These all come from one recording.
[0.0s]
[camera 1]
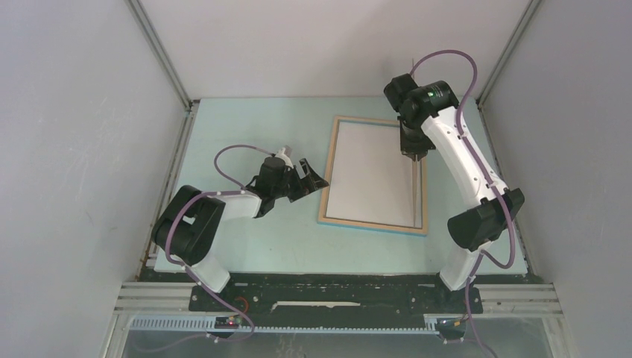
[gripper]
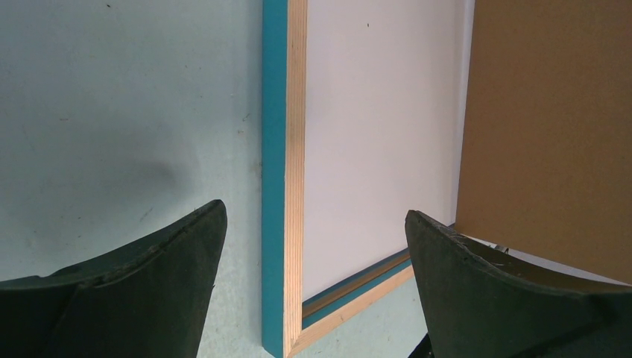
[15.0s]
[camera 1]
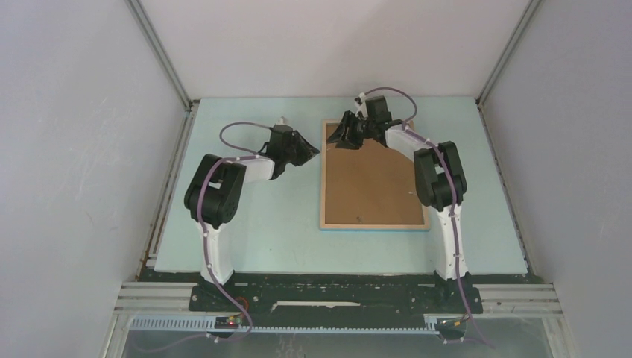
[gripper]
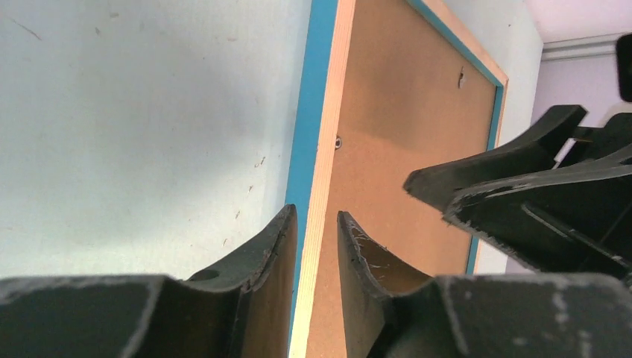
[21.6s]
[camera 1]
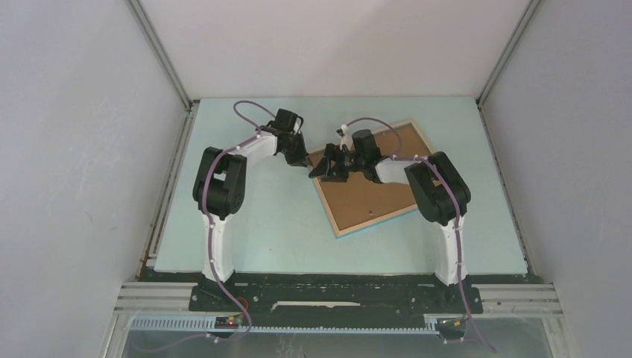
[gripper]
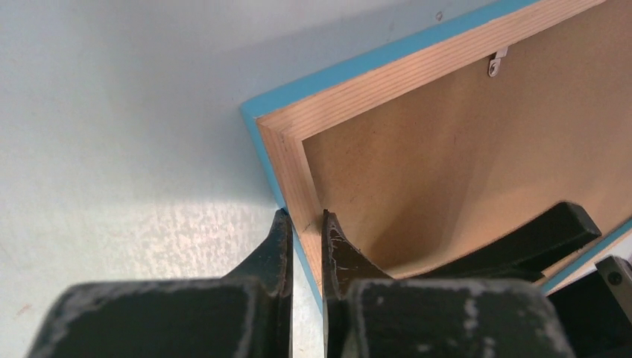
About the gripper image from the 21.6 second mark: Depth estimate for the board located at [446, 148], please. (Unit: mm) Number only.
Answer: 179
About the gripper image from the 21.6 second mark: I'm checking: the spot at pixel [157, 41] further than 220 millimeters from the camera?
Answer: No
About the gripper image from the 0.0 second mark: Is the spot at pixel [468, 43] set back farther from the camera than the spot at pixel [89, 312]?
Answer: Yes
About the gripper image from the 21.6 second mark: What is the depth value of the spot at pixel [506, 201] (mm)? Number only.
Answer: 235
